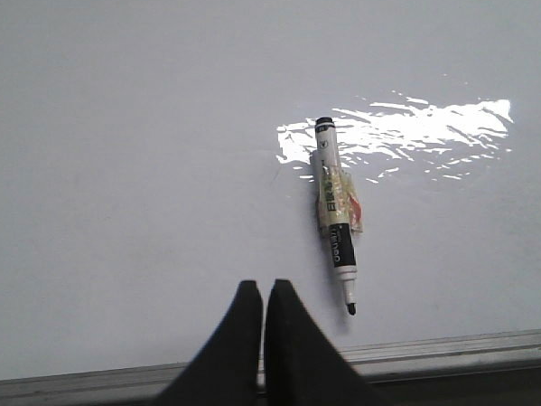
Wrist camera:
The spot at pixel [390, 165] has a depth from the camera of 0.341 m.
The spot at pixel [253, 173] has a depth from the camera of 0.338 m.
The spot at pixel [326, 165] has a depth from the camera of 0.315 m.
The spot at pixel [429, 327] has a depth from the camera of 0.299 m.
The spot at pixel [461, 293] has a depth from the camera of 0.307 m.
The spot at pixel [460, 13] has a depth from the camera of 0.390 m.
